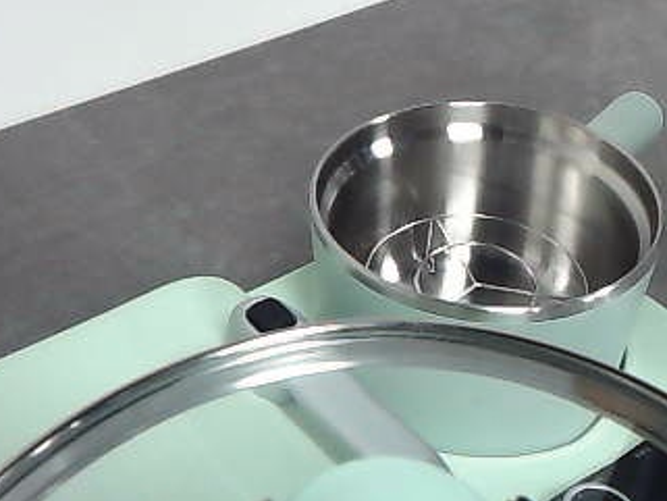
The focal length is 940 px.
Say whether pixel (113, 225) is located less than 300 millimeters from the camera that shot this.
No
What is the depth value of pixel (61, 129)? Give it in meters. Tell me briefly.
The camera is separated from pixel (61, 129) by 0.727 meters.
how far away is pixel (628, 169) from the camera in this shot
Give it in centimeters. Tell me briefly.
From the viewpoint of this photo, pixel (628, 169) is 44.2 centimeters away.
